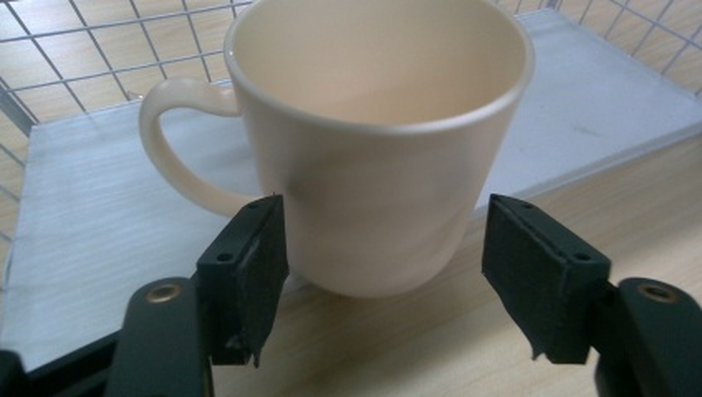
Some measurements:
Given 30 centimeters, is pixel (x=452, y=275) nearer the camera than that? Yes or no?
Yes
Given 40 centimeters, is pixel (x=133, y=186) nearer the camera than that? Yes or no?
Yes
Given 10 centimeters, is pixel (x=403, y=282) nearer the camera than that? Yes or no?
No
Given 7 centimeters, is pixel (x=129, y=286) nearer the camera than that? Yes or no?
No
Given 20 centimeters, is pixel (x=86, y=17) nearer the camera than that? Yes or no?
No
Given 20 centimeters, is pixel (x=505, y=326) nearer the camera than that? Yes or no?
Yes
